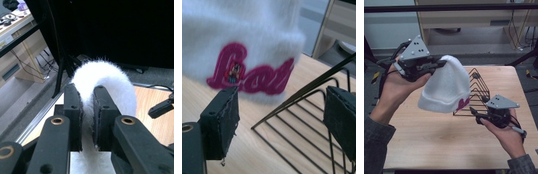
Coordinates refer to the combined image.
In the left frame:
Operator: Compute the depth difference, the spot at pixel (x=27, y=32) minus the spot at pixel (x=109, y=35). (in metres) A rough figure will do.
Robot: about -0.3 metres
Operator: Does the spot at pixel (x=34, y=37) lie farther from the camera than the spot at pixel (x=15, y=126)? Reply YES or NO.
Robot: YES
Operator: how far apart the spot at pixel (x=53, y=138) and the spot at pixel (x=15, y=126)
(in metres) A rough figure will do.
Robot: about 1.5 metres
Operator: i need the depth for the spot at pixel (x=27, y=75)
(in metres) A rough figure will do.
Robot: about 1.8 metres
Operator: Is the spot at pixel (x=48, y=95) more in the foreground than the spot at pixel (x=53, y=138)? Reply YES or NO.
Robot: NO
